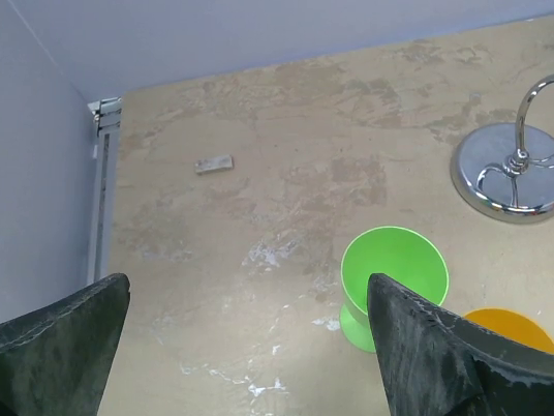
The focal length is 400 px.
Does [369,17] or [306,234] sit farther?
[369,17]

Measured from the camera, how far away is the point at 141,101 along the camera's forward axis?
684 mm

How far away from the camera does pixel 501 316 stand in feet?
1.00

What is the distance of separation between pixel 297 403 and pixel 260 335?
84 millimetres

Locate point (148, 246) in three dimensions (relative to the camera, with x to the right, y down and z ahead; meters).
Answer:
(-0.177, 0.053, 0.549)

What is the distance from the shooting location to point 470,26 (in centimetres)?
67.8

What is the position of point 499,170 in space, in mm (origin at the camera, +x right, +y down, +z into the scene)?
(285, -48, 516)

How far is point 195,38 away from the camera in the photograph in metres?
0.64

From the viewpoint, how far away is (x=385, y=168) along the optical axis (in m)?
0.56

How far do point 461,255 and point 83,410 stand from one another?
0.48m

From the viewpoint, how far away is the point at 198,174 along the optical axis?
0.60 m

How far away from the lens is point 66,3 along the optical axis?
0.56 metres

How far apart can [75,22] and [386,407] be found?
2.140 feet

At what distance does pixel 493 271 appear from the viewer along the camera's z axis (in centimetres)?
47.9

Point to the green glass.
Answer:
(393, 274)

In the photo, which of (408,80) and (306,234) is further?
(408,80)

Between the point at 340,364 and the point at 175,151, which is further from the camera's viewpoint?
the point at 175,151

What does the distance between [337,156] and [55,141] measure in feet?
1.35
